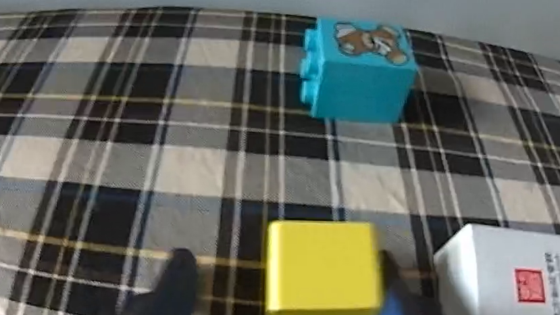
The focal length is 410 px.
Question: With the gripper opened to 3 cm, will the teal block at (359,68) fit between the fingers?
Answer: no

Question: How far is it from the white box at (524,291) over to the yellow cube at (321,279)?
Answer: about 6.0 cm

